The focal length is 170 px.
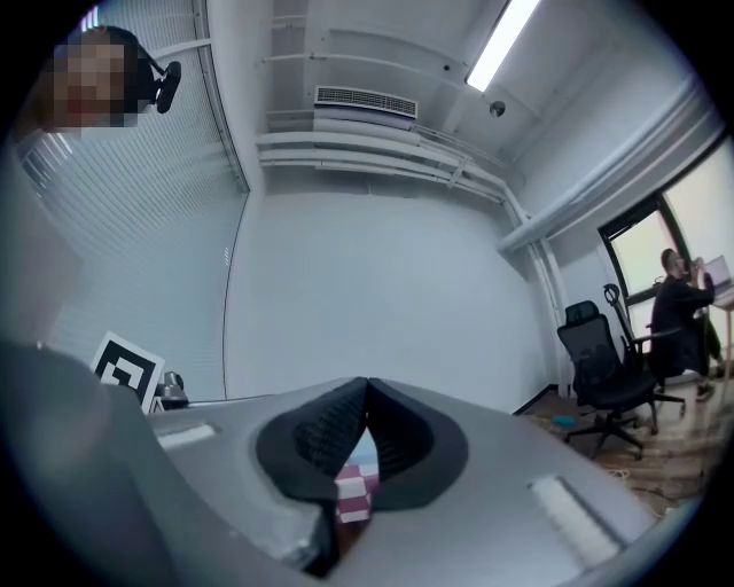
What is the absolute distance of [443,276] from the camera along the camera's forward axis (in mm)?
1511

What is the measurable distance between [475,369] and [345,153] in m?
2.20

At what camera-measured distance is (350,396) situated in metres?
0.09

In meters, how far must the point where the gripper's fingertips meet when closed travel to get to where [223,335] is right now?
1.07

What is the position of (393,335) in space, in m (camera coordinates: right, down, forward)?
(0.181, 0.289, 1.274)

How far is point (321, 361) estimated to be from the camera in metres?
1.13

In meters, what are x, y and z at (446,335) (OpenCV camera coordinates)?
(0.639, 0.320, 1.355)

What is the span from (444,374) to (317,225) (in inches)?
64.71

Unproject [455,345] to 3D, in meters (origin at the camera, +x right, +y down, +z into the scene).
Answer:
(0.725, 0.412, 1.346)

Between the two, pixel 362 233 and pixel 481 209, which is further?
pixel 481 209

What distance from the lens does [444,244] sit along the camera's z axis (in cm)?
162.8

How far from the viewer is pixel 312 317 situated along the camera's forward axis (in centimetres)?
120.3

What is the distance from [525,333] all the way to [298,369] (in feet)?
7.55

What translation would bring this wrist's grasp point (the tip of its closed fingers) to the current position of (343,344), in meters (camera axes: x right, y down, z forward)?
(-0.178, 0.283, 1.083)

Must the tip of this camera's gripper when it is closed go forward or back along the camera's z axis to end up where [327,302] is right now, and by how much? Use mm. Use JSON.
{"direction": "forward", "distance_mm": 1146}

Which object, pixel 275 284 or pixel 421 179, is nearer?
pixel 275 284

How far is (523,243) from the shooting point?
1590 mm

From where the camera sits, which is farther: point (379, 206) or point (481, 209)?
point (481, 209)

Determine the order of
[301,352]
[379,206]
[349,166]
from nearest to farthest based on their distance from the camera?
[301,352] → [349,166] → [379,206]

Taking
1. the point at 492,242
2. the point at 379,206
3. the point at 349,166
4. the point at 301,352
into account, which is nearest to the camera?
the point at 301,352

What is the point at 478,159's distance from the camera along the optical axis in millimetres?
1602

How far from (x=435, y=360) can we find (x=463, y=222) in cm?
158.3

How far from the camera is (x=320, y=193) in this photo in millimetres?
1538

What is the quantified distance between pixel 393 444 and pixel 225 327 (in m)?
1.12

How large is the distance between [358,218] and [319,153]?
0.68m

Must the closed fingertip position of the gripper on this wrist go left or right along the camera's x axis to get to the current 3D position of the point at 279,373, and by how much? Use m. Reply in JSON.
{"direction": "left", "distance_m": 0.610}

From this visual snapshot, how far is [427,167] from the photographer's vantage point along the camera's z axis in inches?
57.33
